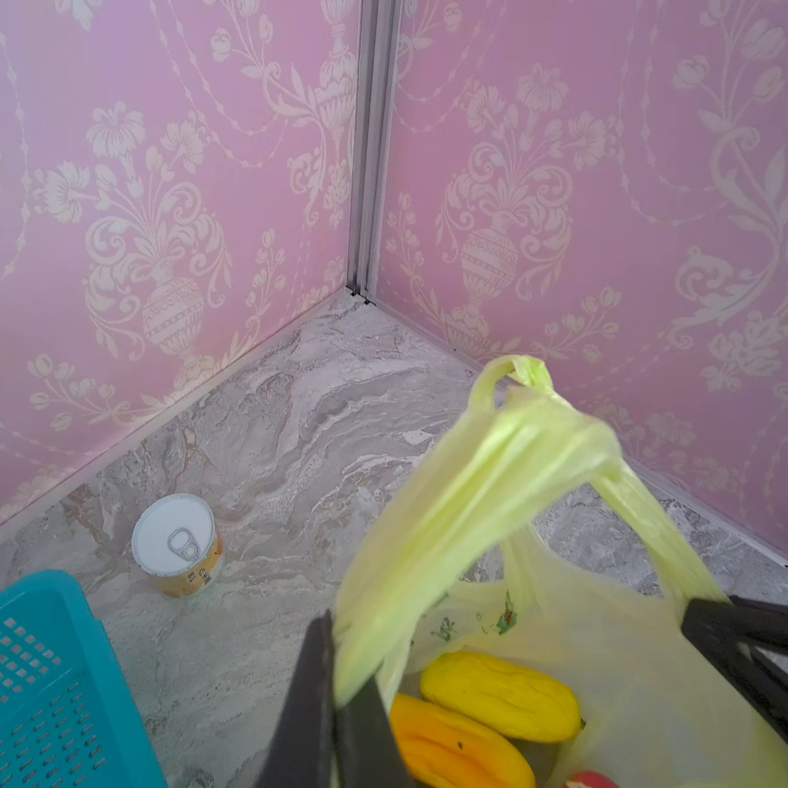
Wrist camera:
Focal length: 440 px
The breadth of the can is about 89 mm.
The can is at a depth of 408 mm.
